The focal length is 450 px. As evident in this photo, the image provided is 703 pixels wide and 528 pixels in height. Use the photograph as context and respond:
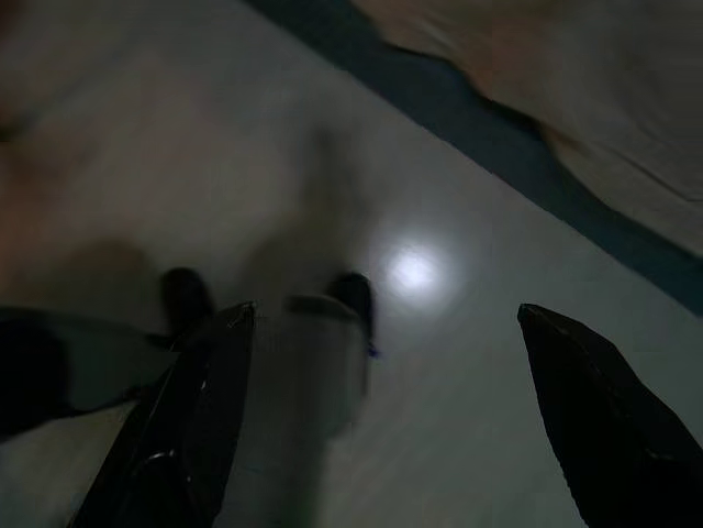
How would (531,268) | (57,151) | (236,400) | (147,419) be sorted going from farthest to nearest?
(57,151) → (531,268) → (236,400) → (147,419)

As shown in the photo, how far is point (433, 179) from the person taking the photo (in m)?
0.607

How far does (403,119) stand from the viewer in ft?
1.986

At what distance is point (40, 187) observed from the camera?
0.813 meters

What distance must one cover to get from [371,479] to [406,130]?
0.501 meters

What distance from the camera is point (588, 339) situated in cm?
8.6

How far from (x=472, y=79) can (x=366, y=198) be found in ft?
0.739

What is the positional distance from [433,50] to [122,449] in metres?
0.450

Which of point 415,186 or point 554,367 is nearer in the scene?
point 554,367

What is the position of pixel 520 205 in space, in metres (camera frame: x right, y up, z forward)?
(0.232, 0.072, 0.598)

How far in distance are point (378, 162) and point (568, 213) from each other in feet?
0.834

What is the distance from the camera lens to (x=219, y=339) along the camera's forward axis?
3.46 inches

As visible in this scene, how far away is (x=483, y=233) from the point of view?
60.4 centimetres

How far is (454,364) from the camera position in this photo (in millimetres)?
619

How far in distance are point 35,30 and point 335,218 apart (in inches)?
27.51

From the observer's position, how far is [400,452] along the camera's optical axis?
644mm

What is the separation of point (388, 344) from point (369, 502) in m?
0.240

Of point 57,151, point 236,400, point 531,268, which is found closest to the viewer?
point 236,400

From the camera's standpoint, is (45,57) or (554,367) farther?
(45,57)

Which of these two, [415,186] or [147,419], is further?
[415,186]

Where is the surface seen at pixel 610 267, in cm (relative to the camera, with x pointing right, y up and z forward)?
(35.1, -1.2, 59.2)

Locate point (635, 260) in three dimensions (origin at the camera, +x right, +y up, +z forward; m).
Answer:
(0.361, -0.002, 0.554)

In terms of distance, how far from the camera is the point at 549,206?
574mm
